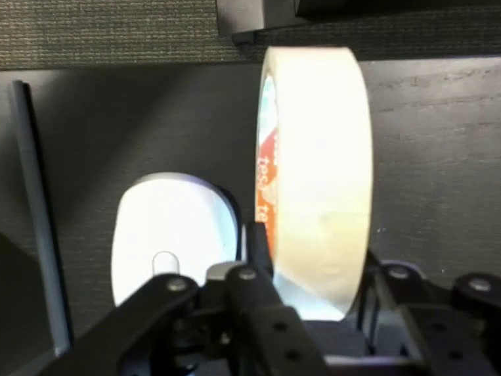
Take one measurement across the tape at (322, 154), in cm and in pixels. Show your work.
Physical size ≈ 8.7 cm
Edges: (310, 319), (317, 47)
Size in pixels = √((317 − 310)² + (319 − 47)²) = 272 px
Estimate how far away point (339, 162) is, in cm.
13.7
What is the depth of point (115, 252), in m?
0.233
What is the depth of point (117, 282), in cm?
23.5
